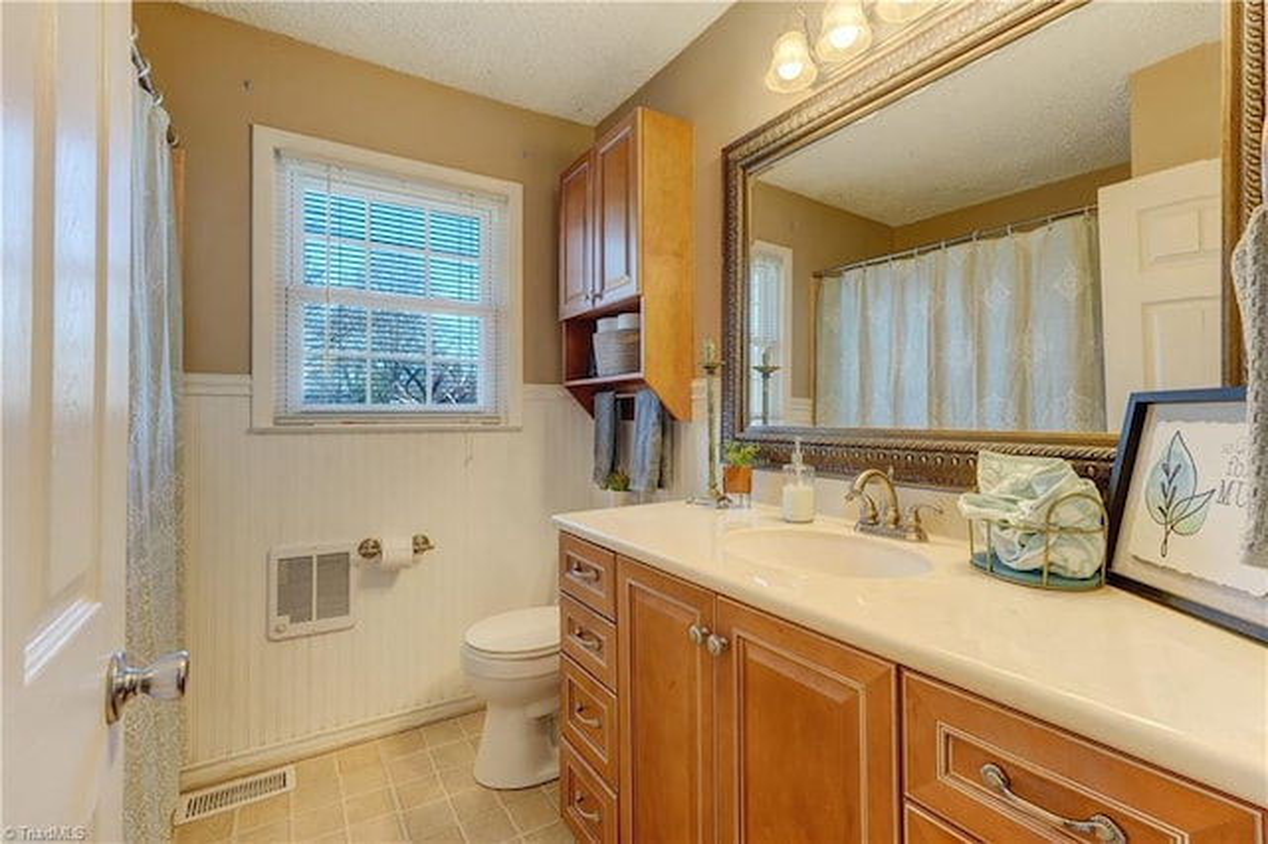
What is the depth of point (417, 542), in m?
2.098
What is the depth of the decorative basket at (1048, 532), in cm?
87.7
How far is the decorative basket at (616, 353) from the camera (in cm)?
208.8
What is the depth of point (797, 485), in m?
1.455
